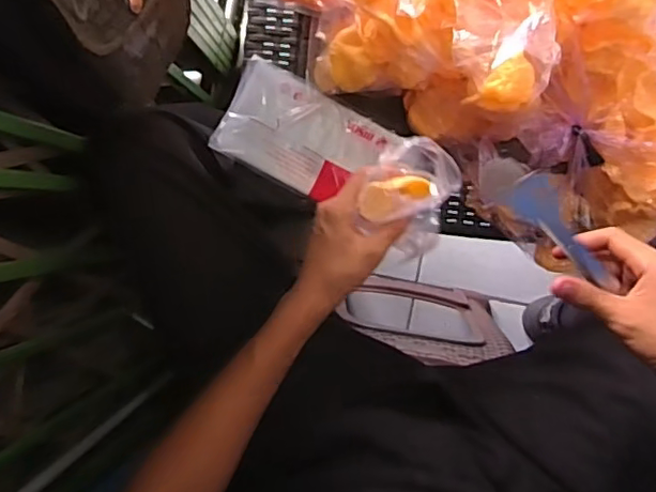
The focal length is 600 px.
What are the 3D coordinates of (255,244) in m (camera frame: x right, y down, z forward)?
(-0.078, -0.002, 0.646)

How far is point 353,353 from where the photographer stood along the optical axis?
1.880ft

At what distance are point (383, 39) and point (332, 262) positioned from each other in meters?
0.232

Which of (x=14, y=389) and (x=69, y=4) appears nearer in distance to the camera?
(x=69, y=4)

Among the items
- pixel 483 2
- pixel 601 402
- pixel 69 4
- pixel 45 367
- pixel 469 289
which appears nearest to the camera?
pixel 69 4

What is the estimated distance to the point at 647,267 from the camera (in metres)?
0.423

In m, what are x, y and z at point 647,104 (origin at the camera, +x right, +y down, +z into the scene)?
(0.300, -0.133, 0.563)

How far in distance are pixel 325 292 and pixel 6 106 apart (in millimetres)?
308

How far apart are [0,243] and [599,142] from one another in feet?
1.874

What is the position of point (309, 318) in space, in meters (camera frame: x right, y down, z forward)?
(-0.015, 0.061, 0.506)

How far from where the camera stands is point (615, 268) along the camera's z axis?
0.448m

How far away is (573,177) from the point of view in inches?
23.65

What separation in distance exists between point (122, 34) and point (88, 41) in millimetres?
33

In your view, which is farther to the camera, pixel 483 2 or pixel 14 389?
pixel 14 389

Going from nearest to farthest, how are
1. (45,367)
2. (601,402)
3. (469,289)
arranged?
1. (601,402)
2. (45,367)
3. (469,289)

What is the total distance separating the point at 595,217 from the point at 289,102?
34.2 centimetres

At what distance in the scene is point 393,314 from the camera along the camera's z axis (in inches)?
43.52

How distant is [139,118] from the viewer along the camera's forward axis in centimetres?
55.5

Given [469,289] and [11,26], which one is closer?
[11,26]

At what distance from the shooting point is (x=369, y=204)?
515 mm

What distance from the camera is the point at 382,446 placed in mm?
501

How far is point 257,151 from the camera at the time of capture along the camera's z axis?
2.146ft

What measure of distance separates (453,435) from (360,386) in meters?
0.091
